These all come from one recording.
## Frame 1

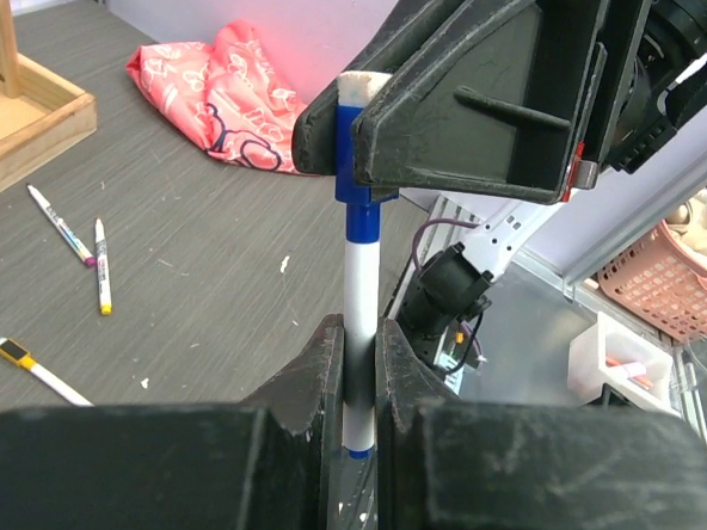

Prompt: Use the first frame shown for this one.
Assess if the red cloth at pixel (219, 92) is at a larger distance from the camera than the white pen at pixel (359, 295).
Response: Yes.

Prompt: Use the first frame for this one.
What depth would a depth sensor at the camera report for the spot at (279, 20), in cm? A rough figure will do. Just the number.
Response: 79

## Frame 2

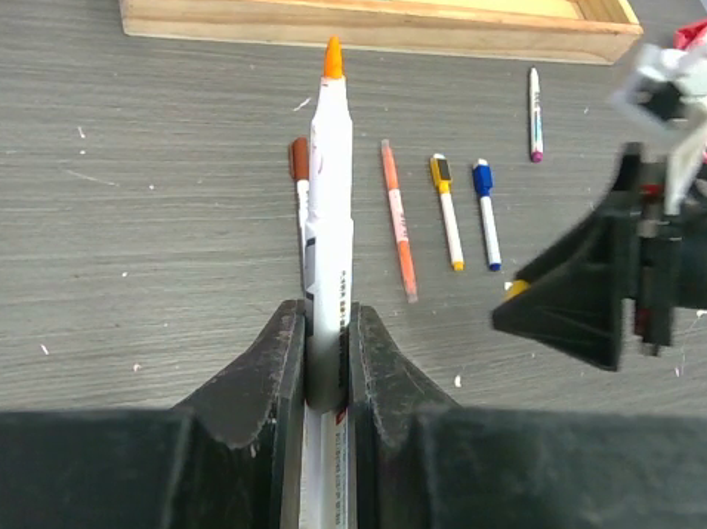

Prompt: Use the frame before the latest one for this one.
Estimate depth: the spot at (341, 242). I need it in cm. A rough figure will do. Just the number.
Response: 70

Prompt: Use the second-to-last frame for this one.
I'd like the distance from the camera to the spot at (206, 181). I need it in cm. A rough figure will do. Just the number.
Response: 67

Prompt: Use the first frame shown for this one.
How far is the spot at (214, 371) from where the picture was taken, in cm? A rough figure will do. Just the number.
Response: 50

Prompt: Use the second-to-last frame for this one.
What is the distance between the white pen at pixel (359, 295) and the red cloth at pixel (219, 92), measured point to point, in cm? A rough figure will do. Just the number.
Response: 68

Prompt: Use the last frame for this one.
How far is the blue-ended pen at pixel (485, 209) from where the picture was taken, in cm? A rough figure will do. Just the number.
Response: 53

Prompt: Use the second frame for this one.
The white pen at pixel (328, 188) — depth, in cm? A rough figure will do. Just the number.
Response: 11

